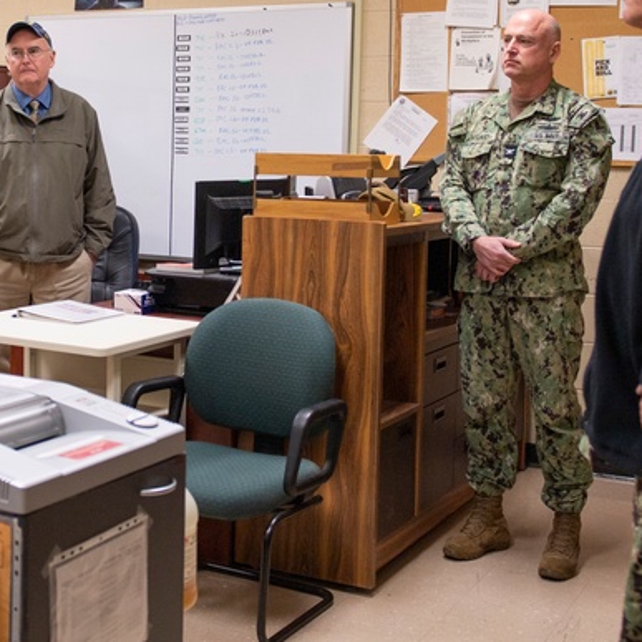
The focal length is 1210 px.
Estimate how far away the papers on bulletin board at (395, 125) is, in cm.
492.2
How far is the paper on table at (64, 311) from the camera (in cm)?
364.8
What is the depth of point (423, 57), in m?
4.844
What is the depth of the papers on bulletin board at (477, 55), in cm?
474.6
